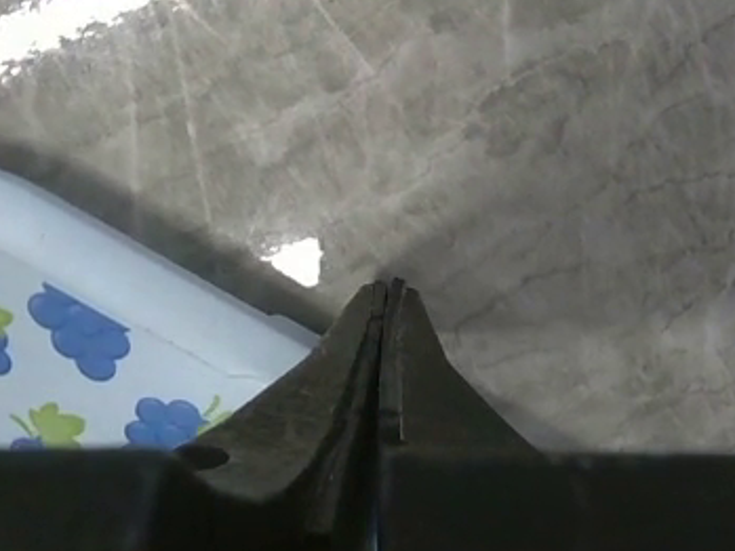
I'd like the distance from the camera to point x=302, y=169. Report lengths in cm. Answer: 14.3 cm
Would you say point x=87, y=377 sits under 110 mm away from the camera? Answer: no
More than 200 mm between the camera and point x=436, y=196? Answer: no
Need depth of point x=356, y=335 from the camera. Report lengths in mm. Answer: 116 mm
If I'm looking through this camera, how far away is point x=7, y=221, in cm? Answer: 14.6 cm
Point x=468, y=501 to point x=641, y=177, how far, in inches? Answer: 4.4 in
